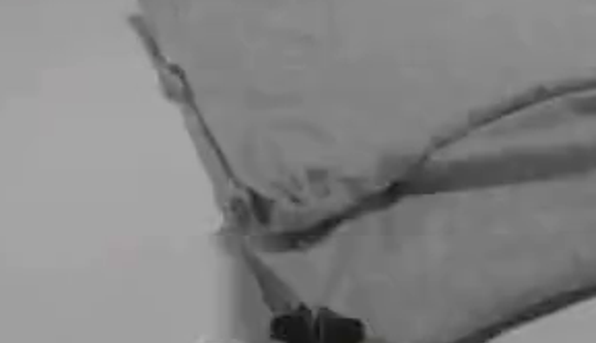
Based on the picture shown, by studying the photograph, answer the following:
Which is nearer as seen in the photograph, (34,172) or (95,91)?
(34,172)

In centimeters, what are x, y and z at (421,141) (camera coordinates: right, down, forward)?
(5.6, -1.4, 31.2)

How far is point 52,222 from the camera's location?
0.305 metres

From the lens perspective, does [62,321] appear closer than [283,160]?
Yes

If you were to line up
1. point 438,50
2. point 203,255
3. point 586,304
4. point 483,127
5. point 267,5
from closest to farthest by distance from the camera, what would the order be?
point 586,304 → point 203,255 → point 483,127 → point 438,50 → point 267,5

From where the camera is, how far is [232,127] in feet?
1.106

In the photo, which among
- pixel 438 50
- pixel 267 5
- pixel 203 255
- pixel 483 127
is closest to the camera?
pixel 203 255

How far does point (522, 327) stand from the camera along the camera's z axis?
0.801 ft

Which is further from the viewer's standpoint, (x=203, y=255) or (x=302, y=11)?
(x=302, y=11)

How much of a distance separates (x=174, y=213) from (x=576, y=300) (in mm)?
168

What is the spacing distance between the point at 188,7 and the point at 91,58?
0.069 metres

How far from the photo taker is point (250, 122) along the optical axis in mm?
339

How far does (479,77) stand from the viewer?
0.356 metres

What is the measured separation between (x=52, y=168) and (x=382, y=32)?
20.0 centimetres

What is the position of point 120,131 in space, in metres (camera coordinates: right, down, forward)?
(-0.094, -0.021, 0.357)

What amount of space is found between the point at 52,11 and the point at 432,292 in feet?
1.189

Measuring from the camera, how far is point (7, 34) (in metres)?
0.461

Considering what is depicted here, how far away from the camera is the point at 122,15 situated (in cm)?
46.8

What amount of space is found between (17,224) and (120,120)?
8.5 centimetres

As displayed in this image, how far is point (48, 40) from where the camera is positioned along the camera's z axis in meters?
0.450

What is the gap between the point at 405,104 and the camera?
0.341 meters

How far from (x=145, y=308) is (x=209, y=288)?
0.085 ft

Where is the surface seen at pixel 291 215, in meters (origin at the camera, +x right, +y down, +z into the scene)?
(-0.003, 0.018, 0.283)
